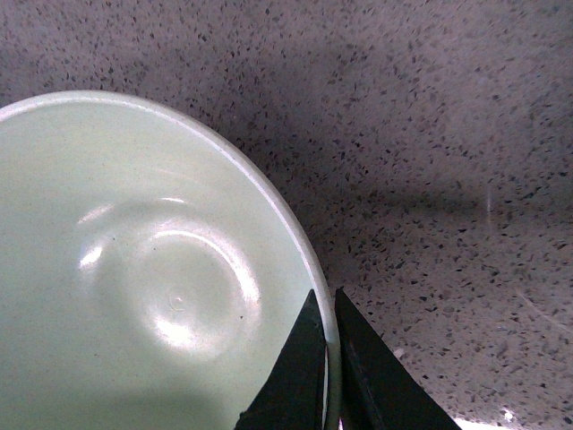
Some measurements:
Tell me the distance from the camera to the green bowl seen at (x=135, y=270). About 144mm.
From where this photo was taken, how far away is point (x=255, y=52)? About 157mm.
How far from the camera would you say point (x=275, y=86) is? About 155mm.
